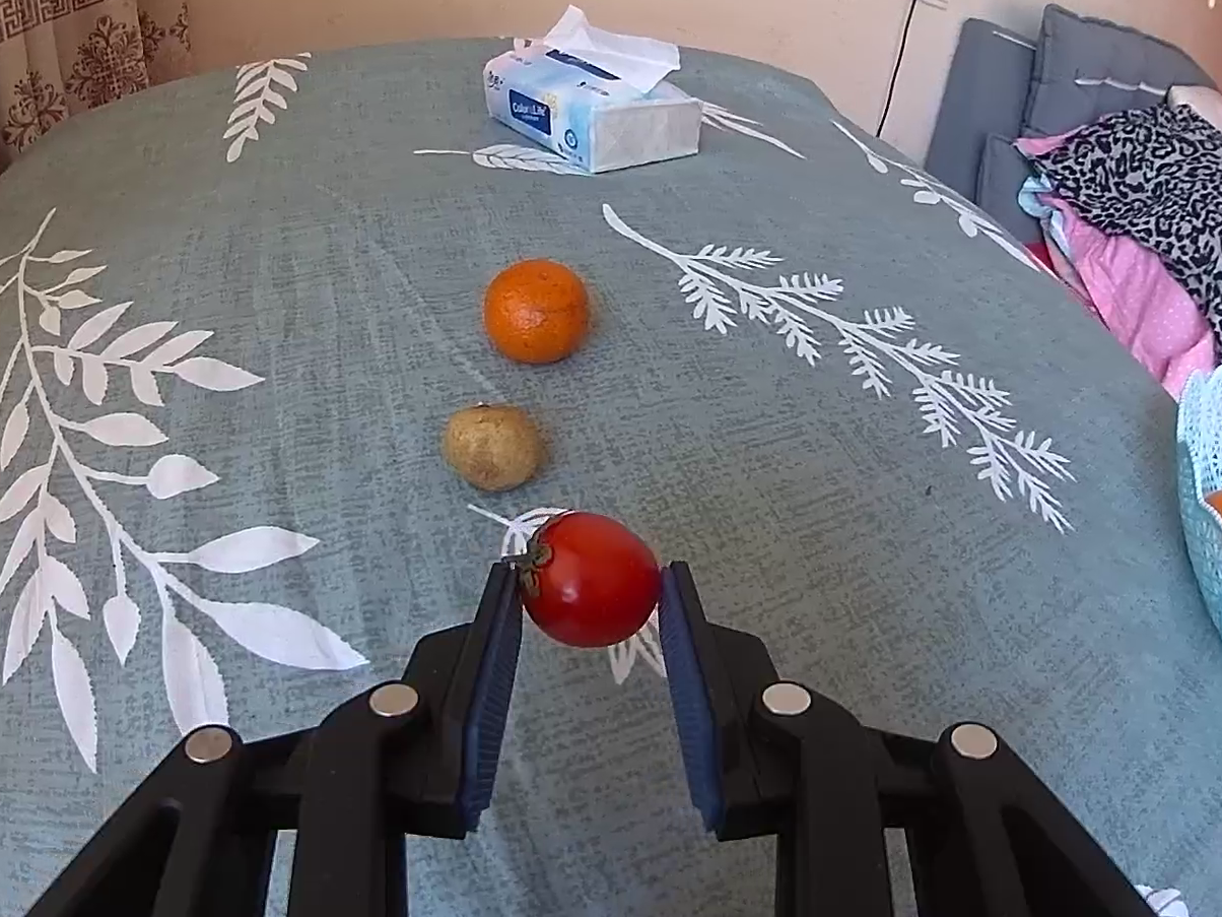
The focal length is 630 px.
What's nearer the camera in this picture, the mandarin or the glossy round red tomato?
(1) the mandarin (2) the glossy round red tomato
2
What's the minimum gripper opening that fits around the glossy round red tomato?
2.7 cm
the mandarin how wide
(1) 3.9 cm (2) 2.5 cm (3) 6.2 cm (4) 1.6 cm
1
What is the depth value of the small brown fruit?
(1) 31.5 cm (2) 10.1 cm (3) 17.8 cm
3
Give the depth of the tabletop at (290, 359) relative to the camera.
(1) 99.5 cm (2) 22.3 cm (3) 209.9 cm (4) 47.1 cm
2
